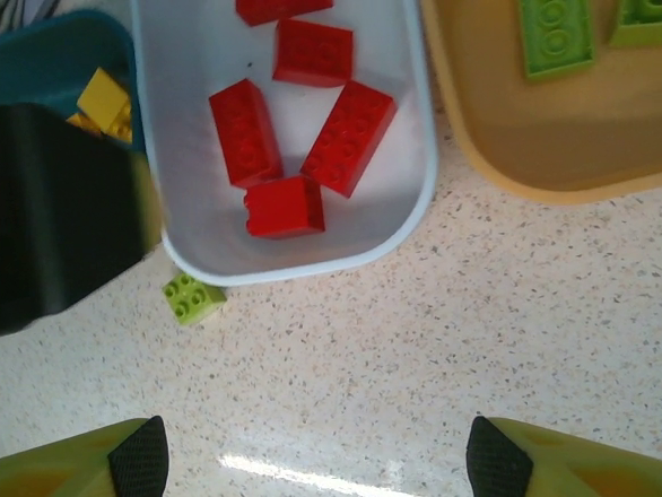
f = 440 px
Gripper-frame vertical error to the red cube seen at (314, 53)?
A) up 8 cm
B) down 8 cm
A
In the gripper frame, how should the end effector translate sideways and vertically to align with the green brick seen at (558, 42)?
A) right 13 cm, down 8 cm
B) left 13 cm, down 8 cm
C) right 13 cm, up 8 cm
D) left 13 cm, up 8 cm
C
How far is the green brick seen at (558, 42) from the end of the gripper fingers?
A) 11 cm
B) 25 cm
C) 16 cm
B
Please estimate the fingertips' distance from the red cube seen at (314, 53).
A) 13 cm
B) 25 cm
B
